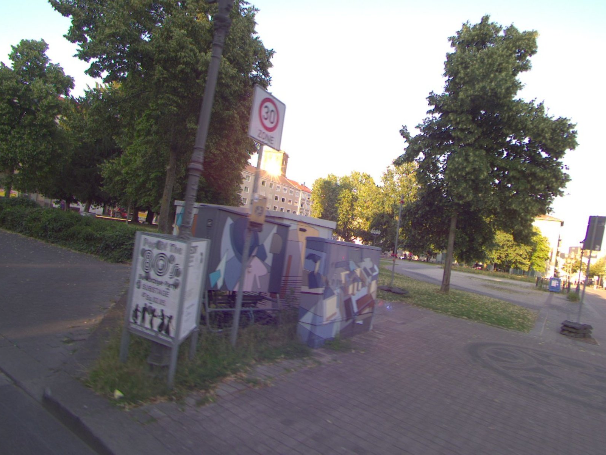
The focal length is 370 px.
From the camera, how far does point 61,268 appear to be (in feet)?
29.7

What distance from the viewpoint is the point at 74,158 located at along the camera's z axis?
125 ft

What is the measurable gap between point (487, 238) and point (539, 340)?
6.12 meters

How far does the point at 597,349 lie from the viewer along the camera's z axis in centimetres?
762

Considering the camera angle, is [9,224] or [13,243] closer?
[13,243]

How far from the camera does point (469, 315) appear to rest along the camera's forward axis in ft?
29.9

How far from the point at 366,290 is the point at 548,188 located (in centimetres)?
907

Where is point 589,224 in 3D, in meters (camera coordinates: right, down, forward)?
(7.40, -0.08, 9.25)

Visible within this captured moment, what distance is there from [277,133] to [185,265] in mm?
2136

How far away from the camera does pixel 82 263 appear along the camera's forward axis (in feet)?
33.5

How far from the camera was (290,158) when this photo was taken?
460 cm

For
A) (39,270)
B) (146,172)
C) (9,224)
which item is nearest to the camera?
(39,270)

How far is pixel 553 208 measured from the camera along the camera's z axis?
12.5 metres

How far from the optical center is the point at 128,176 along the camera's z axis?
25509mm

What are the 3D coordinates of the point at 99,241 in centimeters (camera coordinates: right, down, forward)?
(-666, 46, 1270)

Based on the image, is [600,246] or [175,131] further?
[175,131]

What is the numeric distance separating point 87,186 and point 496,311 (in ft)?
127

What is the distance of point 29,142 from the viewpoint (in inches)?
1187

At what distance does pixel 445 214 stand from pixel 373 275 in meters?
8.79

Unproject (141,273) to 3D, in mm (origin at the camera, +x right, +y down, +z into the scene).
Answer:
(-4038, 1106, 9603)

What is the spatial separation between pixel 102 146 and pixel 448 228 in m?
37.1

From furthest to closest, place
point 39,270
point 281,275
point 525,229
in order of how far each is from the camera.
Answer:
point 525,229
point 39,270
point 281,275

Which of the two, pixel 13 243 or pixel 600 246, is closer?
pixel 600 246
